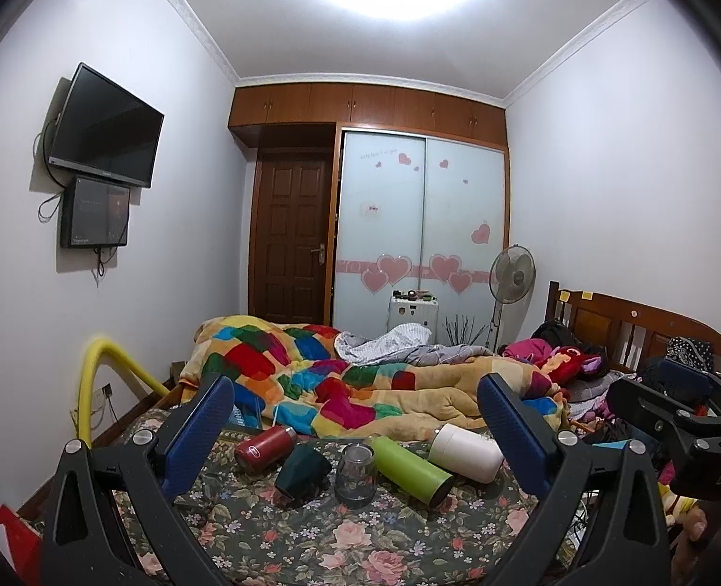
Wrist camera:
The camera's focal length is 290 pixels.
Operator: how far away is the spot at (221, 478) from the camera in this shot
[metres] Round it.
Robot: 0.4 metres
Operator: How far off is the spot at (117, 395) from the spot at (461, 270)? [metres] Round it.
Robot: 2.6 metres
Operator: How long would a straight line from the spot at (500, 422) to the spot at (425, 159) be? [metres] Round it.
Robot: 2.6 metres
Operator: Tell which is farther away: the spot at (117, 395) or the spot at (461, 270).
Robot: the spot at (461, 270)
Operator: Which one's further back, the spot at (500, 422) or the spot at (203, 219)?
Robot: the spot at (203, 219)
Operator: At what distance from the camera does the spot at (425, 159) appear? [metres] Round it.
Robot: 2.3 metres
